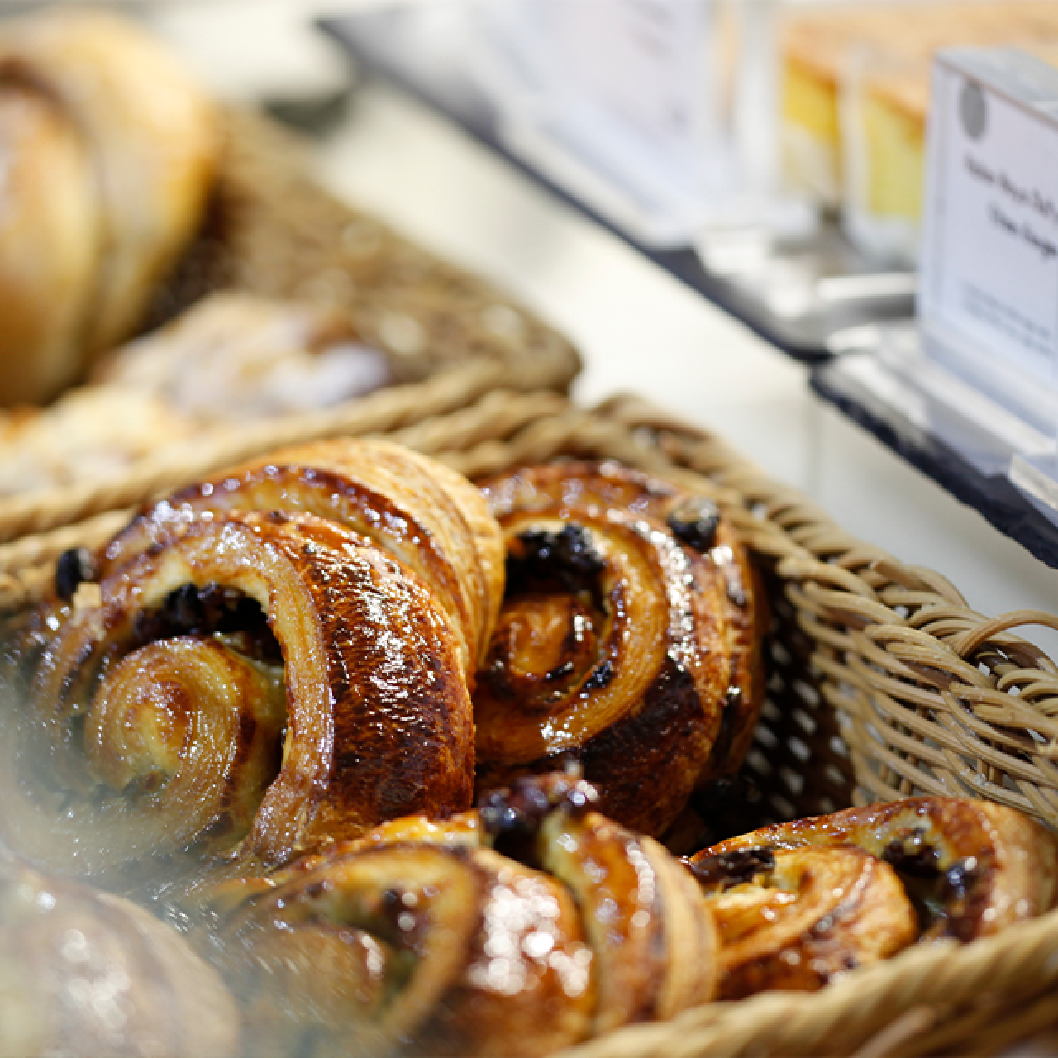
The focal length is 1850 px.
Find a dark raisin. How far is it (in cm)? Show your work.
Pixel: (733, 867)
Edges: (695, 875), (774, 858)
Apparent span = √((774 − 695)² + (875 − 858)²) = 81 px
Physical span ≈ 1.7 cm
Distance = focal length × physical span / apparent span = 1850 × 1.7 / 81 = 38.8 cm
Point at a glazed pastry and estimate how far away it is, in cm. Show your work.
Pixel: (367, 508)
Edges: (149, 508), (500, 548)
Apparent span = √((500 − 149)² + (548 − 508)²) = 353 px
Physical span ≈ 8.3 cm
Distance = focal length × physical span / apparent span = 1850 × 8.3 / 353 = 43.5 cm
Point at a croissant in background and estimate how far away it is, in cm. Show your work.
Pixel: (620, 640)
Edges: (594, 465), (647, 832)
Apparent span = √((647 − 594)² + (832 − 465)²) = 371 px
Physical span ≈ 8.7 cm
Distance = focal length × physical span / apparent span = 1850 × 8.7 / 371 = 43.4 cm
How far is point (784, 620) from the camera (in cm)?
47.7
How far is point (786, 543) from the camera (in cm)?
46.5
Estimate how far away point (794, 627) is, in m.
0.473
